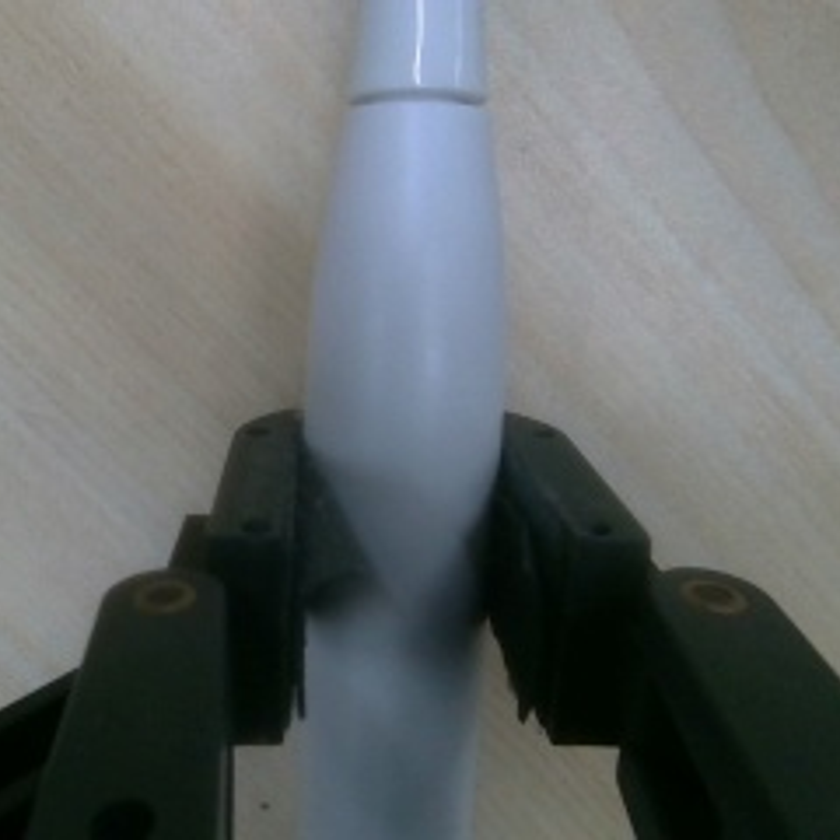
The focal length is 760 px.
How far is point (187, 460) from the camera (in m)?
0.119
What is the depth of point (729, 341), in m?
0.112
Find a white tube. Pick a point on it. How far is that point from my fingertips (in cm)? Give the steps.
Where the fingertips would meet: at (380, 464), depth ≈ 11.2 cm
White tube: at (407, 376), depth ≈ 8.2 cm
Forward = object depth − fingertip depth = 8.2 − 11.2 = -3.0 cm
Right of the fingertips ≈ 0.1 cm
Down from the fingertips ≈ -1.1 cm
Total distance = √(forward² + right² + down²) = √((-3.0)² + 0.1² + (-1.1)²) = 3.2 cm
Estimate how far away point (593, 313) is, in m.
0.112
